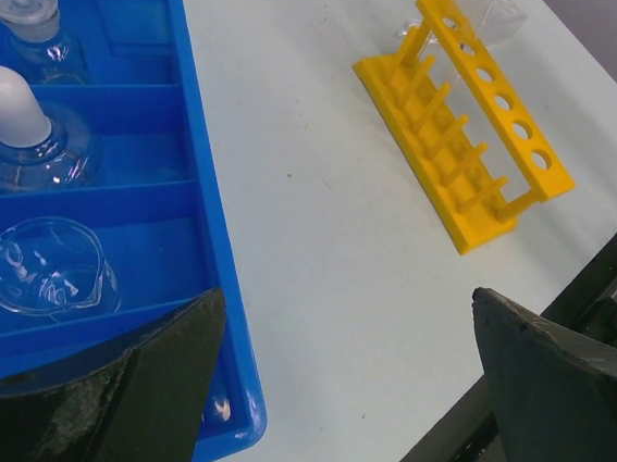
How far left or right of the fingertips is the blue tray at (212, 234)?
=> Left: 8.2 cm
What's the approach distance from the fingertips to the blue tray at (212, 234)?
=> About 8.8 cm
